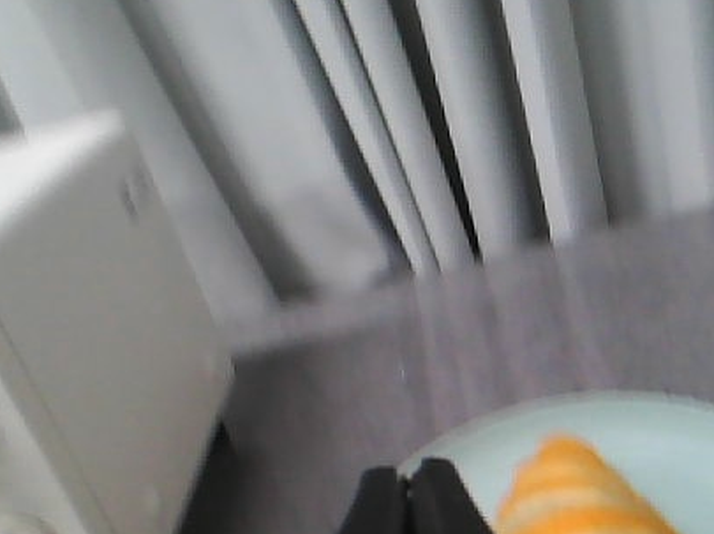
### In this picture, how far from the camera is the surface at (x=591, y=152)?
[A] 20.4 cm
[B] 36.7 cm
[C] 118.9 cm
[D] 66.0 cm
[D]

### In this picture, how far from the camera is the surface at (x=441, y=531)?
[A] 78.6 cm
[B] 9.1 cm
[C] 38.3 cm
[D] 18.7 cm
[B]

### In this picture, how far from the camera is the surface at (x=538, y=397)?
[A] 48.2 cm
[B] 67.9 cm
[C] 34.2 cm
[A]

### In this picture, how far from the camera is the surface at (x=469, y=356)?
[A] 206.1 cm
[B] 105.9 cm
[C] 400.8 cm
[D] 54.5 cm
[D]

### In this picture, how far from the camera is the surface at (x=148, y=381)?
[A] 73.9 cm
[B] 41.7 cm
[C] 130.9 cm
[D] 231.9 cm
[B]

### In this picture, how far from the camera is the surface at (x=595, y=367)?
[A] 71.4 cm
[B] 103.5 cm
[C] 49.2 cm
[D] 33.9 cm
[C]

